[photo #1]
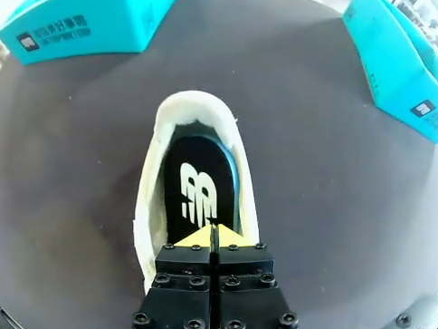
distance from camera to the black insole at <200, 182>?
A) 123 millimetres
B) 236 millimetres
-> A
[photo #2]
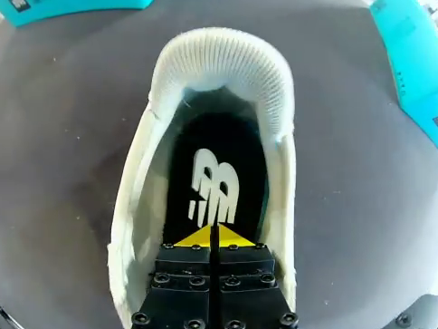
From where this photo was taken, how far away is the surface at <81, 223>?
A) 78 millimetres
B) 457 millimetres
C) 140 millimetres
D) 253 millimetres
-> C
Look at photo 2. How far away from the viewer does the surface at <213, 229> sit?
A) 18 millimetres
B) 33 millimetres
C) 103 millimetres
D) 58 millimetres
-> C
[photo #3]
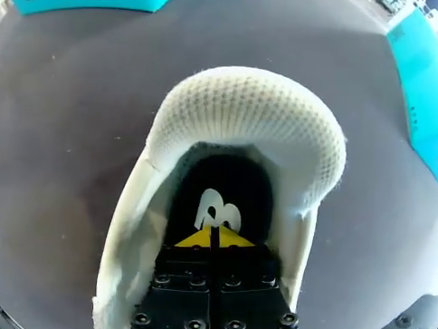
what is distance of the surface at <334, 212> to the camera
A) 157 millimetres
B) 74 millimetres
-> A
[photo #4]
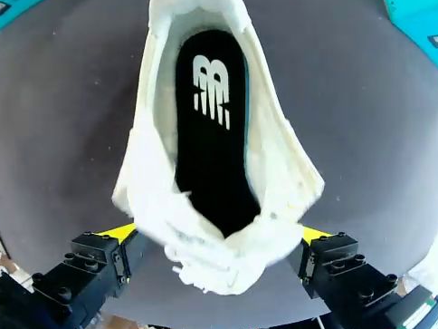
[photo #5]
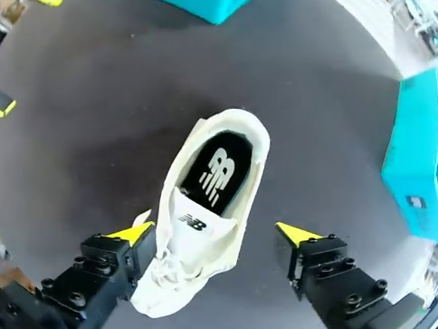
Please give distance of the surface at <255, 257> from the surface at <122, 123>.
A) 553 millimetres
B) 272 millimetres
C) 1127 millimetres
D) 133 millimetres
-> B
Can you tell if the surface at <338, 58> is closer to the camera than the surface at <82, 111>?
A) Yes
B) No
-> B
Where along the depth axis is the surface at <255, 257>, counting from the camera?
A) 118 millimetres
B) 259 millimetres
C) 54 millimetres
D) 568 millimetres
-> B
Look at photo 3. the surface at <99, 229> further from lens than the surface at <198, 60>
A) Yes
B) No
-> B
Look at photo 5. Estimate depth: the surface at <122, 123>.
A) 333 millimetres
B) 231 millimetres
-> B
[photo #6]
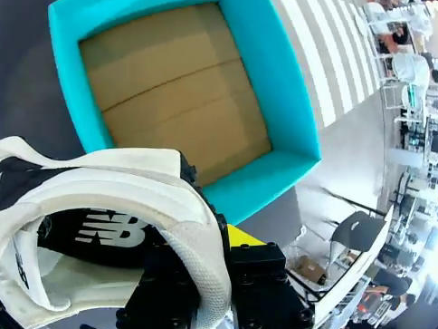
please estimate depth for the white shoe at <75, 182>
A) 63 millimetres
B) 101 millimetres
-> A
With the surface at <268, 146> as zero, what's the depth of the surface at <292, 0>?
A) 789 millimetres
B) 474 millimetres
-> A
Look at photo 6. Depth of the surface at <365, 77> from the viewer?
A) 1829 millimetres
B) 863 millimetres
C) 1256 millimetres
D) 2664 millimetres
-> A
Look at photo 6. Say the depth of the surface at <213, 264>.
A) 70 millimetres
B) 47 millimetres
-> A
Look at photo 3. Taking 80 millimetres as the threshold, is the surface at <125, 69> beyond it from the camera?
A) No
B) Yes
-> B
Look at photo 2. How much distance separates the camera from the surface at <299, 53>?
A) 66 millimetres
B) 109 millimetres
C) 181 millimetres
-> C
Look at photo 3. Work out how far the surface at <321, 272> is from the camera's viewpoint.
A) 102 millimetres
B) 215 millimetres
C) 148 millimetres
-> C
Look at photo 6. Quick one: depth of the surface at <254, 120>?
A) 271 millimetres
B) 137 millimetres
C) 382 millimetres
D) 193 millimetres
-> C
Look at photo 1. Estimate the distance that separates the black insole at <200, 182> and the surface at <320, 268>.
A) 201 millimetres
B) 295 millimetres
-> A
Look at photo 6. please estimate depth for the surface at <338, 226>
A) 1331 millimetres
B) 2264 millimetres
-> A
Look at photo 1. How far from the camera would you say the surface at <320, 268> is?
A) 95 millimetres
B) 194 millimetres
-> B
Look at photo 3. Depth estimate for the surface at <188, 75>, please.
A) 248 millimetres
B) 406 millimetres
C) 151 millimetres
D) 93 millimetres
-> C
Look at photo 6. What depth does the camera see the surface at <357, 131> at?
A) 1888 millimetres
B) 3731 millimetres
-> A
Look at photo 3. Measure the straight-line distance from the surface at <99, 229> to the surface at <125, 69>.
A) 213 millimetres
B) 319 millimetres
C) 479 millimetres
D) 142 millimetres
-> D
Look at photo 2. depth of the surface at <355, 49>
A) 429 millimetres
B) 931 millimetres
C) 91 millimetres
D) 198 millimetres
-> D
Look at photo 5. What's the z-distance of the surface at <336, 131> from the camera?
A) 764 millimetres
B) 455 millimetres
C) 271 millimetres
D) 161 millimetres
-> C
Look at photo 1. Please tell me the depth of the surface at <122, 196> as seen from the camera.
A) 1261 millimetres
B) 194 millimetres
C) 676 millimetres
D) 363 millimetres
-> B
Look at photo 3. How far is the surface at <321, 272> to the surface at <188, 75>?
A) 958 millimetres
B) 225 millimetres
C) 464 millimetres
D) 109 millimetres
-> B
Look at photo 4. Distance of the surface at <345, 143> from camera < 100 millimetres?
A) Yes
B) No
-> B
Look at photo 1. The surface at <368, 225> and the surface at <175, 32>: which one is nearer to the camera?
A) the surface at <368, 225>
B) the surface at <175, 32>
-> A
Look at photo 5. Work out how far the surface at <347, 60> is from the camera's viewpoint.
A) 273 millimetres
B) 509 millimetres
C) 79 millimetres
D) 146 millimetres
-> A
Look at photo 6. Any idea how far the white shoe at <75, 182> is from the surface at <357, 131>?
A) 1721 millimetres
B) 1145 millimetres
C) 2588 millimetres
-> C
